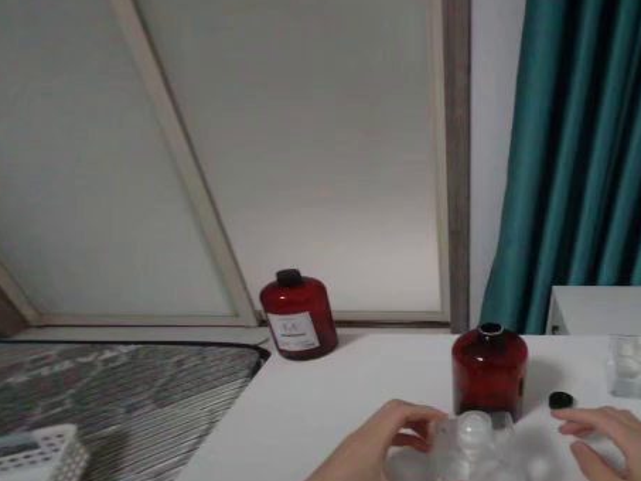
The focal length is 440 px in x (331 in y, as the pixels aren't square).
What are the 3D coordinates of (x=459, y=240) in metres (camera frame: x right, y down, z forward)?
(0.424, -0.005, 1.385)

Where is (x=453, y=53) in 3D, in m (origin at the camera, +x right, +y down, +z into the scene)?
(0.316, -0.612, 1.090)

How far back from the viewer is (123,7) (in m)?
1.338

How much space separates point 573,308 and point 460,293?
533mm

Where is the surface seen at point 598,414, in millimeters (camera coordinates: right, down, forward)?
(214, 189, 301)

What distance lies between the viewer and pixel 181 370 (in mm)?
945

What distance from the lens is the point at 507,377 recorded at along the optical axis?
384 millimetres

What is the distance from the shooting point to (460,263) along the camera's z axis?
1452mm

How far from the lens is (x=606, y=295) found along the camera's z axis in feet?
3.326

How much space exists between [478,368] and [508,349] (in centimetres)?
3.7

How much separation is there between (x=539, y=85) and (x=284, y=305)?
0.854 meters

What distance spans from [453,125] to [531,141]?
244 mm

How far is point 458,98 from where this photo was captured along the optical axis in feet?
3.729

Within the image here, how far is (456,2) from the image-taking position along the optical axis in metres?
1.023

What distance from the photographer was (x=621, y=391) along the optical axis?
0.402 meters

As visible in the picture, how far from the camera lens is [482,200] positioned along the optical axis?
1.221 meters

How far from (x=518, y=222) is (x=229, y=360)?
79.6 centimetres

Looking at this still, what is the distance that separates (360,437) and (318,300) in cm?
25.3
